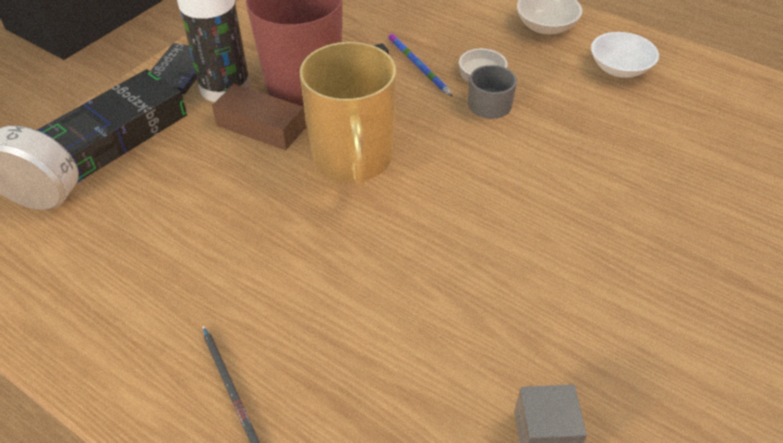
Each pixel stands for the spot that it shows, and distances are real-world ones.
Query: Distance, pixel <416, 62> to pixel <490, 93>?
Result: approx. 127 millimetres
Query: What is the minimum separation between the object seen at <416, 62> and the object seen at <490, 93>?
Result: approx. 18 millimetres
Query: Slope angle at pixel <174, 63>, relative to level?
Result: approx. 0 deg
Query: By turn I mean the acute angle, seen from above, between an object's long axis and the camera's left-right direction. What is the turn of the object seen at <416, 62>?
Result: approx. 59 deg
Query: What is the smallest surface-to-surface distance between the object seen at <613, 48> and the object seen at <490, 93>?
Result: approx. 113 millimetres
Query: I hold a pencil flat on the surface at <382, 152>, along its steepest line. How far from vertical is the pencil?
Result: approx. 4 deg
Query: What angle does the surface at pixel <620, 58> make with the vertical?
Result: approx. 87 deg
